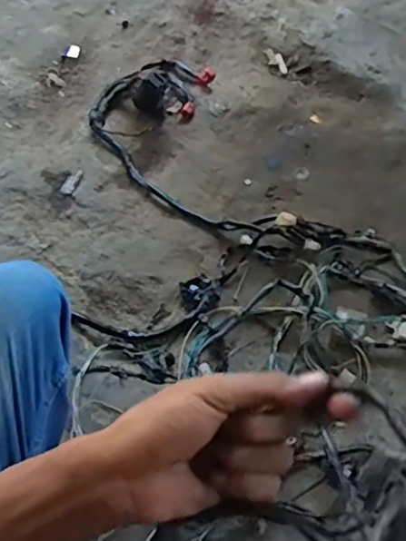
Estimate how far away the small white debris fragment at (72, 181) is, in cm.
106.6
